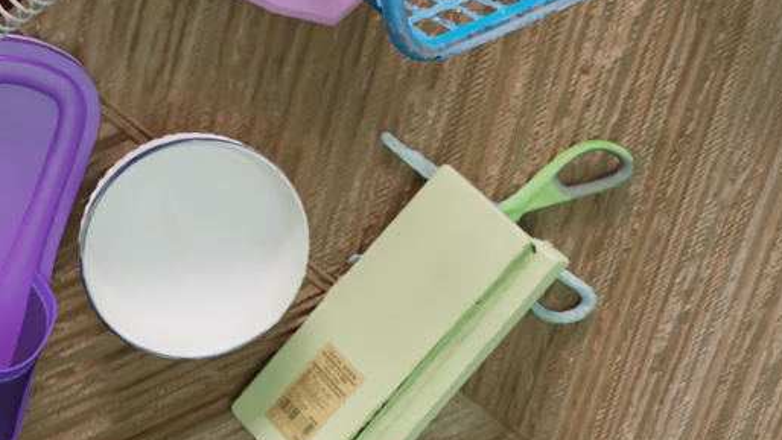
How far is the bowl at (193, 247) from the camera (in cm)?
72.6
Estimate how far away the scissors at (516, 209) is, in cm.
78.5
